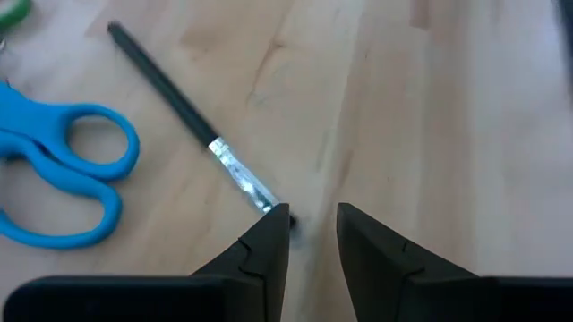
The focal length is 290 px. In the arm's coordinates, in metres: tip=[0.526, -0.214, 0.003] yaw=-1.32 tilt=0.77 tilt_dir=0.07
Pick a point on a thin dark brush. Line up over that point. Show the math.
Thin dark brush: pixel (187, 116)
Spot straight below the gripper: (308, 220)
Gap right in the picture ≈ -0.052 m
Gap up in the picture ≈ 0.041 m
Picture right, in the arm's axes = (cos(yaw), sin(yaw)) = (cos(-1.32), sin(-1.32)) = (0.248, -0.969)
Picture up, in the arm's axes = (-sin(yaw), cos(yaw)) = (0.969, 0.248)
Move = gap right × picture right + gap up × picture up = -0.052 × (0.248, -0.969) + 0.041 × (0.969, 0.248) = (0.027, 0.061) m
Target = tip + move = (0.526, -0.214) + (0.027, 0.061) = (0.553, -0.153) m
Length of the move = √(0.027² + 0.061²) = 0.067 m
Lined up already (within 0.02 m)? 0.067 ≥ 0.02, so no
